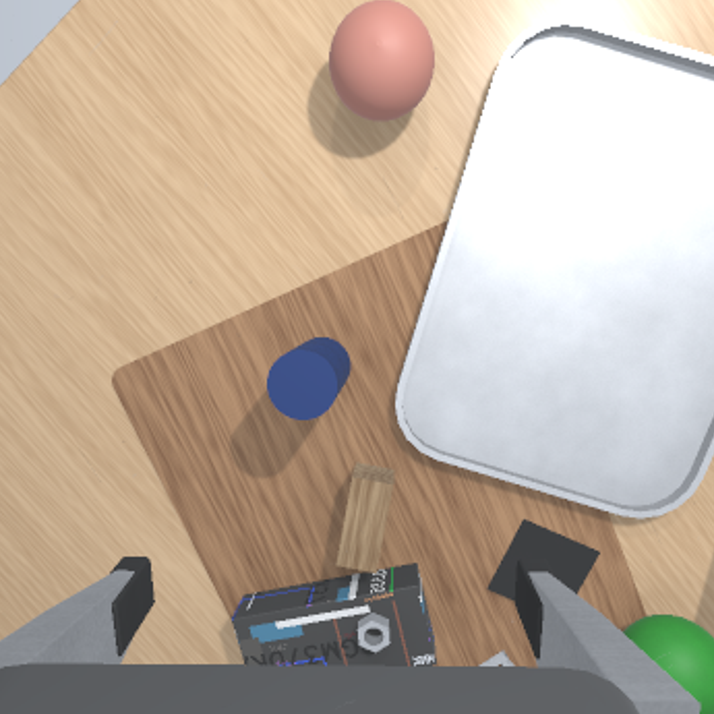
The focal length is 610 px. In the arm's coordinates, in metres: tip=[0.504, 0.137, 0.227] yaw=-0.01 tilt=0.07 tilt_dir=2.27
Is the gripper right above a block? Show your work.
Block: at (365, 518)
Spot straight below the gripper: (377, 398)
Offset right in the picture: about -0.006 m
Offset up in the picture: about -0.070 m
Picture right, in the arm's axes = (cos(yaw), sin(yaw)) = (cos(-0.01), sin(-0.01)) = (1.000, -0.010)
Picture up, in the arm's axes = (-sin(yaw), cos(yaw)) = (0.010, 1.000)
Move = offset right * picture right + offset up * picture up = -0.006 * (1.000, -0.010) + (-0.070) * (0.010, 1.000) = (-0.007, -0.070) m
Goal = tip + move = (0.504, 0.137) + (-0.007, -0.070) = (0.497, 0.067) m
Length of the move = sqrt((-0.007)^2 + (-0.070)^2) = 0.070 m
Lined up (within 0.02 m)? 0.070 >= 0.02, so no
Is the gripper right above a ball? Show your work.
Ball: at (381, 61)
Spot straight below the gripper: (377, 398)
Offset right in the picture: about 0.003 m
Offset up in the picture: about 0.180 m
Picture right, in the arm's axes = (cos(yaw), sin(yaw)) = (cos(-0.01), sin(-0.01)) = (1.000, -0.010)
Picture up, in the arm's axes = (-sin(yaw), cos(yaw)) = (0.010, 1.000)
Move = offset right * picture right + offset up * picture up = 0.003 * (1.000, -0.010) + 0.180 * (0.010, 1.000) = (0.005, 0.180) m
Goal = tip + move = (0.504, 0.137) + (0.005, 0.180) = (0.509, 0.317) m
Length of the move = sqrt(0.005^2 + 0.180^2) = 0.180 m
Lined up (within 0.02 m)? 0.180 >= 0.02, so no
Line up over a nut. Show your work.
Nut: at (371, 640)
Spot straight below the gripper: (377, 398)
Offset right in the picture: about -0.002 m
Offset up in the picture: about -0.149 m
Picture right, in the arm's axes = (cos(yaw), sin(yaw)) = (cos(-0.01), sin(-0.01)) = (1.000, -0.010)
Picture up, in the arm's axes = (-sin(yaw), cos(yaw)) = (0.010, 1.000)
Move = offset right * picture right + offset up * picture up = -0.002 * (1.000, -0.010) + (-0.149) * (0.010, 1.000) = (-0.003, -0.149) m
Goal = tip + move = (0.504, 0.137) + (-0.003, -0.149) = (0.501, -0.012) m
Length of the move = sqrt((-0.003)^2 + (-0.149)^2) = 0.149 m
Lined up before moving (within 0.02 m)? 0.149 >= 0.02, so no
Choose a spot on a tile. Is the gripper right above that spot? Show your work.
Tile: at (549, 545)
Spot straight below the gripper: (377, 398)
Offset right in the picture: about 0.114 m
Offset up in the picture: about -0.097 m
Picture right, in the arm's axes = (cos(yaw), sin(yaw)) = (cos(-0.01), sin(-0.01)) = (1.000, -0.010)
Picture up, in the arm's axes = (-sin(yaw), cos(yaw)) = (0.010, 1.000)
Move = offset right * picture right + offset up * picture up = 0.114 * (1.000, -0.010) + (-0.097) * (0.010, 1.000) = (0.113, -0.098) m
Goal = tip + move = (0.504, 0.137) + (0.113, -0.098) = (0.617, 0.039) m
Length of the move = sqrt(0.113^2 + (-0.098)^2) = 0.150 m
Lined up (within 0.02 m)? 0.150 >= 0.02, so no
